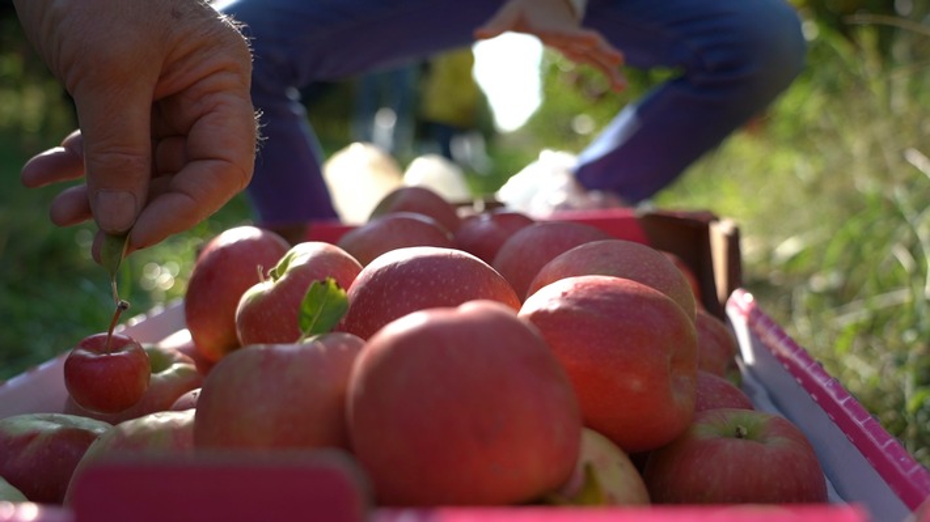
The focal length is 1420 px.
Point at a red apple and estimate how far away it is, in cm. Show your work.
Pixel: (463, 408)
Edges: (350, 390), (580, 429)
Apparent size = sqrt((580 - 350)^2 + (429 - 390)^2) = 233 px
True size: about 7.7 cm
Distance = focal length * true size / apparent size = 1420 * 7.7 / 233 = 46.9 cm
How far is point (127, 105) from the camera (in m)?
0.598
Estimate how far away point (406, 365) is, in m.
0.469
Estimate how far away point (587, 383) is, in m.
0.544
